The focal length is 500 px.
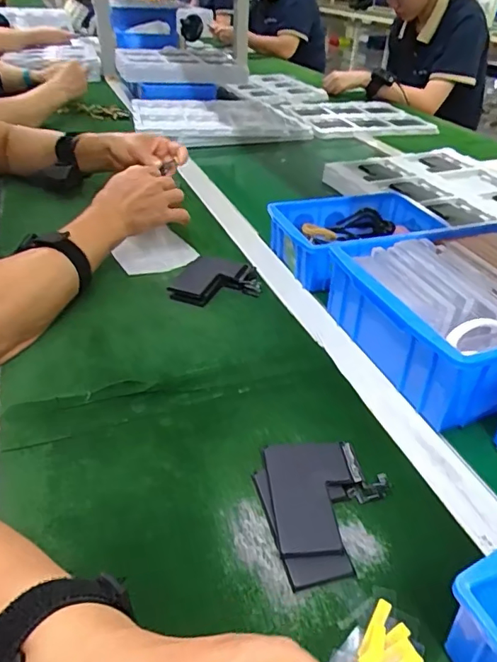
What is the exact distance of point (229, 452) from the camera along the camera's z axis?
0.392m

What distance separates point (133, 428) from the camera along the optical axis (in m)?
0.404

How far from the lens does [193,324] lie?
53.4 cm

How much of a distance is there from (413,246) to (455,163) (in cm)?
56.2

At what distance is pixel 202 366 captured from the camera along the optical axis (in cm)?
47.3

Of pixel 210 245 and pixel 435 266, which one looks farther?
pixel 210 245

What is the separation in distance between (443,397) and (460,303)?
9.1 cm

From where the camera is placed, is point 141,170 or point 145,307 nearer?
point 145,307

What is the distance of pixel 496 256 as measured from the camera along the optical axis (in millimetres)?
532

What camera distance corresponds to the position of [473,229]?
562 millimetres

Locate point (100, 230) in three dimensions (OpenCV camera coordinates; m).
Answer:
(-0.170, -0.115, 0.573)

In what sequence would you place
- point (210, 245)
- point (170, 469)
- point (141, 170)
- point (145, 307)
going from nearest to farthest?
point (170, 469) < point (145, 307) < point (141, 170) < point (210, 245)

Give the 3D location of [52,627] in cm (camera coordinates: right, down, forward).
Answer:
(-7.4, 11.1, 18.8)

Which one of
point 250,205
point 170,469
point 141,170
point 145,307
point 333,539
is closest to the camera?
point 333,539

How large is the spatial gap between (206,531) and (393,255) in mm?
332

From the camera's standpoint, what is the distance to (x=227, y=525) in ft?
1.106

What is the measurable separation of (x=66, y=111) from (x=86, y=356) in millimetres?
1107

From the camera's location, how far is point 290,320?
1.793 ft

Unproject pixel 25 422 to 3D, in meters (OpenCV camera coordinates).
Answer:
(-0.179, 0.074, 0.404)

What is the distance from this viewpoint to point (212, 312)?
0.554m

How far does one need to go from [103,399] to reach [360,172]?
716 mm

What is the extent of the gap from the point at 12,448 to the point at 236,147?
3.001 ft

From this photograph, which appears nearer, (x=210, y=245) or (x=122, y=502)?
(x=122, y=502)
